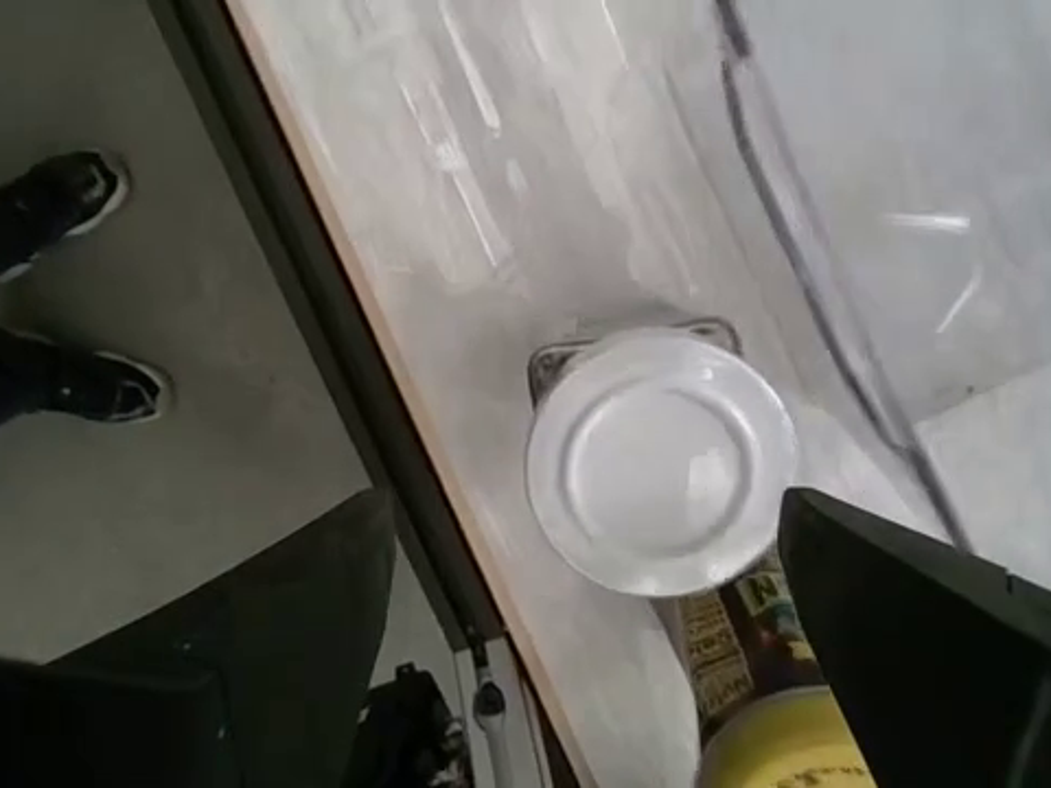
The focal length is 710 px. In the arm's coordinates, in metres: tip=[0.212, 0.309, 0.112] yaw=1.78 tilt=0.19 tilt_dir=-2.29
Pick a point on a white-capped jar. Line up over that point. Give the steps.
White-capped jar: at (662, 458)
Spot straight below the gripper: (595, 457)
Gap right in the picture ≈ 0.013 m
Gap up in the picture ≈ 0.000 m
Picture right, in the arm's axes = (cos(yaw), sin(yaw)) = (cos(1.78), sin(1.78)) = (-0.208, 0.978)
Picture up, in the arm's axes = (-sin(yaw), cos(yaw)) = (-0.978, -0.208)
Move = gap right × picture right + gap up × picture up = 0.013 × (-0.208, 0.978) + 0.000 × (-0.978, -0.208) = (-0.003, 0.013) m
New position = tip + move = (0.212, 0.309) + (-0.003, 0.013) = (0.209, 0.322) m
Length of the move = √((-0.003)² + 0.013²) = 0.013 m
Lined up before the move (within 0.02 m)? 0.013 < 0.02, so yes
